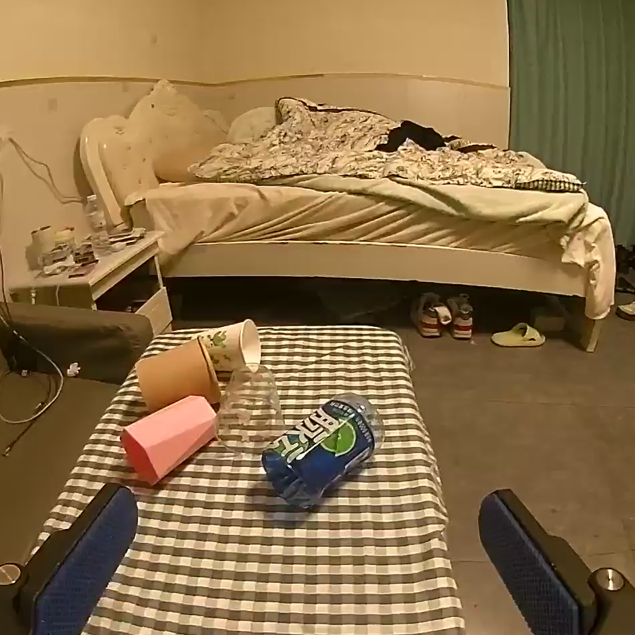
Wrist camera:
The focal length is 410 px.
If this photo is mirrored horizontally, which side of the brown paper cup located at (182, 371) will the blue bottle located at (337, 438) be on, right or left?
Answer: Left
If a hand at the photo's centre reaches for the brown paper cup, does it go left or right?
Answer: Left
